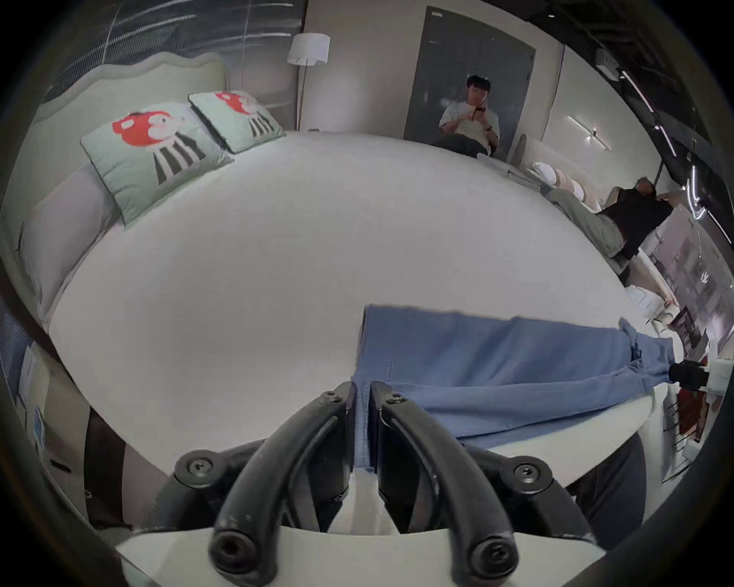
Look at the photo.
- Under 54 millimetres from the camera, point (x=507, y=416)?
- No
- Under 200 millimetres from the camera, point (x=316, y=224)?
- No
- Under 670 millimetres from the camera, point (x=234, y=188)?
- Yes
- Under 200 millimetres from the camera, point (x=207, y=174)?
- No
- Under 100 millimetres from the camera, point (x=416, y=433)?
- Yes
- Under 100 millimetres from the camera, point (x=475, y=359)?
- No
